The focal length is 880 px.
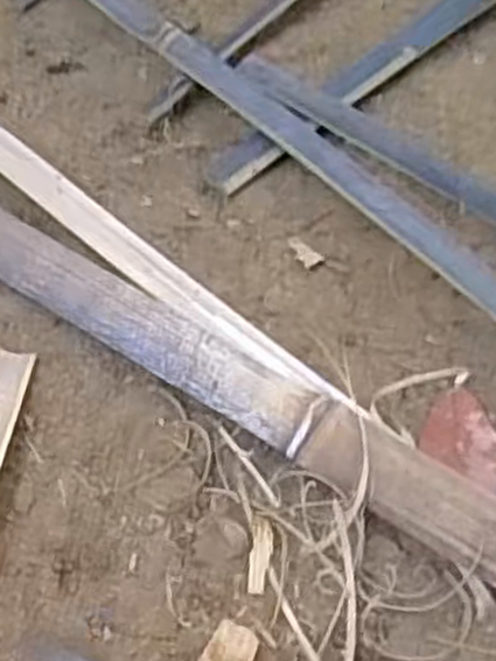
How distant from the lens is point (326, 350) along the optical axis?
0.631 m

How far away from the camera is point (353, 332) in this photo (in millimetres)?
642

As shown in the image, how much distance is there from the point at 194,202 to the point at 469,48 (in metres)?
0.280

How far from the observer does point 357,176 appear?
2.227 ft

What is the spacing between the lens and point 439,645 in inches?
20.50

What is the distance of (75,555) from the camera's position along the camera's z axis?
0.540 m

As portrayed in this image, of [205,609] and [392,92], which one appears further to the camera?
[392,92]

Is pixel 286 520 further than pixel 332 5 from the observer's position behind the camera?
No

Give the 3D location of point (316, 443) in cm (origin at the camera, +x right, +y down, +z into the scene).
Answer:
(4.3, 7.2, 56.2)

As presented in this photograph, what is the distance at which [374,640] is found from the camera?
51.7cm

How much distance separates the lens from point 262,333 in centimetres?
62.7

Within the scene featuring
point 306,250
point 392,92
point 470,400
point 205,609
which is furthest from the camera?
point 392,92

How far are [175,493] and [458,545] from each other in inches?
6.94

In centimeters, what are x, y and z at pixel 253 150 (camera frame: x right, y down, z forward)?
(0.3, -13.7, 72.1)

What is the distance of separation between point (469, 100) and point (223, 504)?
0.407 m

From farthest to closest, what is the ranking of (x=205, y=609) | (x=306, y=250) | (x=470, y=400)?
(x=306, y=250) → (x=470, y=400) → (x=205, y=609)

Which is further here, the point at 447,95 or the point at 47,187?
the point at 447,95

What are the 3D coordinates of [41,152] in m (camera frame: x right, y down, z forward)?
(-0.167, -0.142, 0.724)

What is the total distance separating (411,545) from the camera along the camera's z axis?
0.560 meters

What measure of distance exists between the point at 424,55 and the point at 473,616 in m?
0.461

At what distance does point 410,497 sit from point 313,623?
0.097 m

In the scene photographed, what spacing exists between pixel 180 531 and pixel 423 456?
6.31 inches

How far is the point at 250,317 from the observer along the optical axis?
0.639 metres
